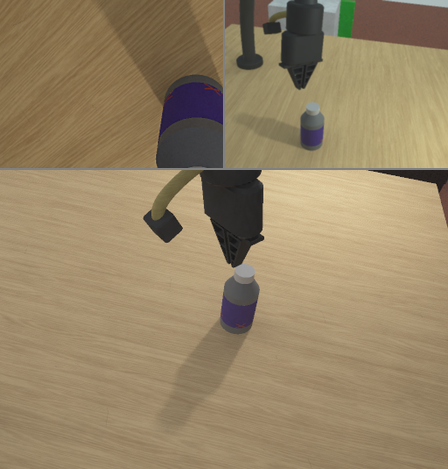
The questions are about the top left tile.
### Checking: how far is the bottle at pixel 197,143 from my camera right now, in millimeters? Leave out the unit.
175

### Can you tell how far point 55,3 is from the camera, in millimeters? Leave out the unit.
250

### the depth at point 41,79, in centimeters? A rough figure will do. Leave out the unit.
29

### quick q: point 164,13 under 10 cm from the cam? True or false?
False.

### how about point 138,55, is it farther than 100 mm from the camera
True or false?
True.

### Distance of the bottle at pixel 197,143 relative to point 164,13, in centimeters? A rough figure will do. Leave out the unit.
11

